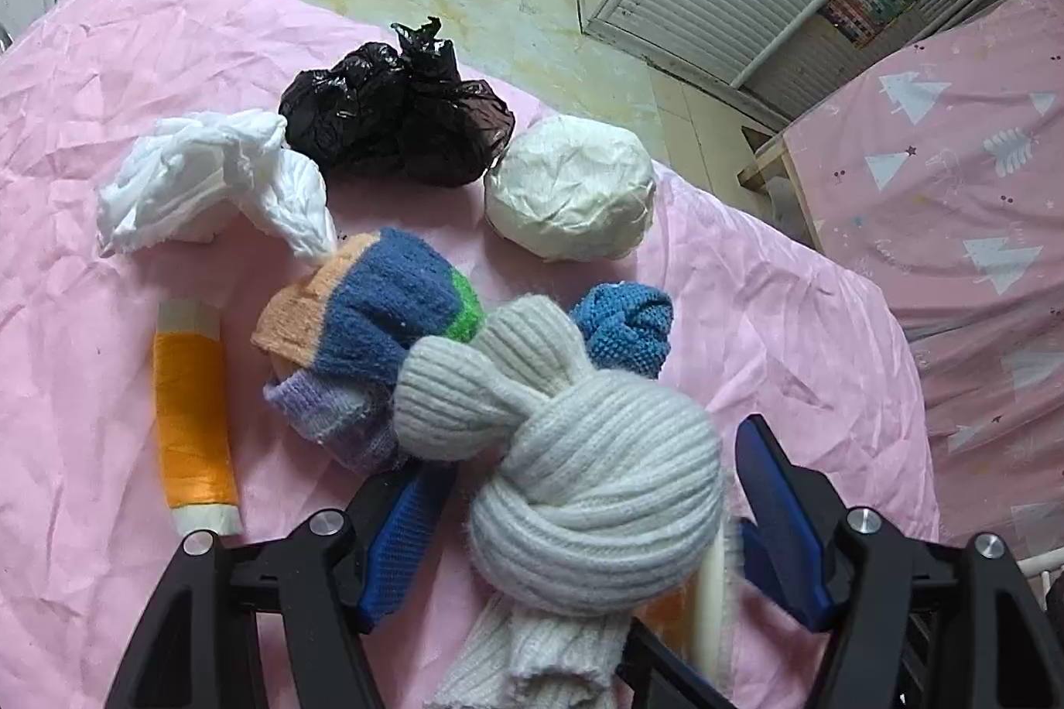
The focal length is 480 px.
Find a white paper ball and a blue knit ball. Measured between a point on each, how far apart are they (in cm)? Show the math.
White paper ball: at (572, 199), depth: about 13.8 cm
Blue knit ball: at (626, 327), depth: about 13.4 cm
Gap in the image plane: about 4.1 cm
Depth gap = 13.8 - 13.4 = 0.4 cm
Total distance = sqrt(gap in the image plane^2 + depth gap^2) = sqrt(4.1^2 + 0.4^2) = 4.1 cm
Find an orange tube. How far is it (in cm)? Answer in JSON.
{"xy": [193, 423], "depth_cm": 7.6}
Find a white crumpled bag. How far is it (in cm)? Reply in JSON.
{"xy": [204, 183], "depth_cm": 6.2}
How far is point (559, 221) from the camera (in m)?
0.14
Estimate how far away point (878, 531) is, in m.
0.07
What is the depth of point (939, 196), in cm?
108.1
